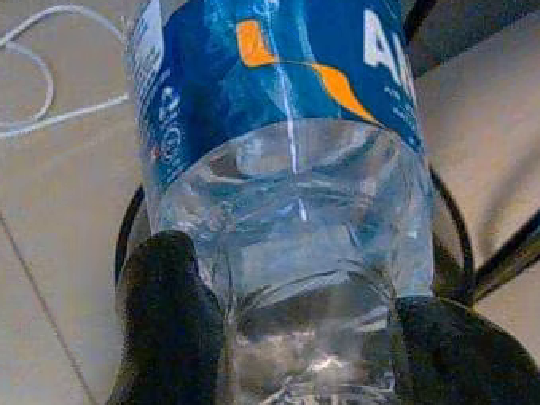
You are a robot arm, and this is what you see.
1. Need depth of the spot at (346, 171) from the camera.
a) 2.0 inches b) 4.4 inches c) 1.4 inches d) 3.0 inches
b
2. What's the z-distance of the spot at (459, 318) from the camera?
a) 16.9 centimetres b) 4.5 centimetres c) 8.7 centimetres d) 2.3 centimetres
c
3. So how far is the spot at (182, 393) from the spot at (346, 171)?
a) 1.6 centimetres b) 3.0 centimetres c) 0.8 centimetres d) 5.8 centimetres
d
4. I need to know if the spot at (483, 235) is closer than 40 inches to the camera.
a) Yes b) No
a
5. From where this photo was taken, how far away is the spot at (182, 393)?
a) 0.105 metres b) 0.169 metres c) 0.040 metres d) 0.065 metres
d
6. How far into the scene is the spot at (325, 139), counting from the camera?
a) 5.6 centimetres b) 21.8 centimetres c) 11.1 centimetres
c
